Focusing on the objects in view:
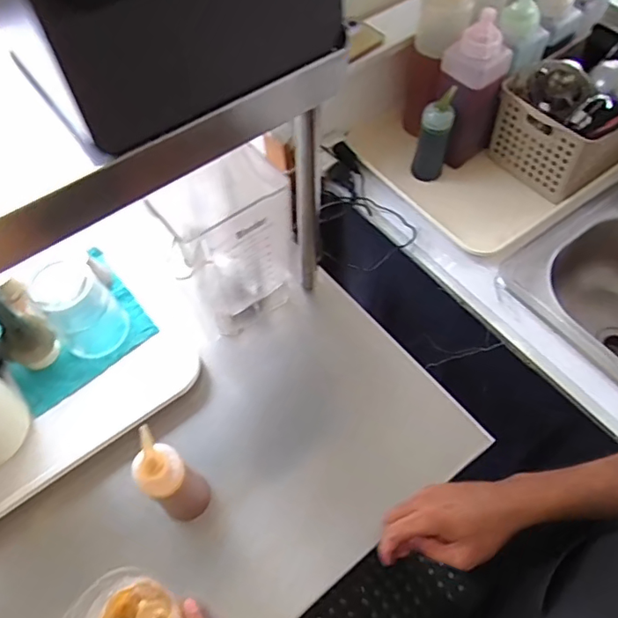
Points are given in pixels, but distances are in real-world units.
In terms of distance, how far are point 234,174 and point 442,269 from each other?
33.6 centimetres

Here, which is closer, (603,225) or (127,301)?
(127,301)

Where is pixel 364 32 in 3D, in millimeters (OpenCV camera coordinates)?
(86, -430, 824)

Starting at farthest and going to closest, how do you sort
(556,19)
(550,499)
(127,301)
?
(556,19) > (127,301) > (550,499)

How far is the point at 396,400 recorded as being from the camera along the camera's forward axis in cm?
79.9

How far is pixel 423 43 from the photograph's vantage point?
85.7cm

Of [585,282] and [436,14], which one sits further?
[585,282]

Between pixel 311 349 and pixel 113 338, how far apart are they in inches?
10.87

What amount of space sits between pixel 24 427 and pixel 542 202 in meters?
0.838

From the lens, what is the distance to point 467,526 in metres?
0.478

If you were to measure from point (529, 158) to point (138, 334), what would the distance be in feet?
2.178

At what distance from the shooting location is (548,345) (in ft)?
2.376

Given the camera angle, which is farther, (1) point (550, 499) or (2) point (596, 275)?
(2) point (596, 275)

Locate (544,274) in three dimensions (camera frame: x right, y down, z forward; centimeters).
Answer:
(35.6, -5.2, 79.1)

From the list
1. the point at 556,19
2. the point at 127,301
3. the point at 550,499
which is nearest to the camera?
the point at 550,499

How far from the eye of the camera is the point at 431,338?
2.604ft

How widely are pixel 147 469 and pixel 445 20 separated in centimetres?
74.7

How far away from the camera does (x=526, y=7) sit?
30.54 inches

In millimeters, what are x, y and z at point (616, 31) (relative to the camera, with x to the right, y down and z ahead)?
(495, -446, 850)

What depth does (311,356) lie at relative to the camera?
0.782 metres

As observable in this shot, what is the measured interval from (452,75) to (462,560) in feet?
2.187

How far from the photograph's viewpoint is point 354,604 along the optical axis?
1216 millimetres

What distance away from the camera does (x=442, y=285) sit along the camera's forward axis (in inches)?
30.78
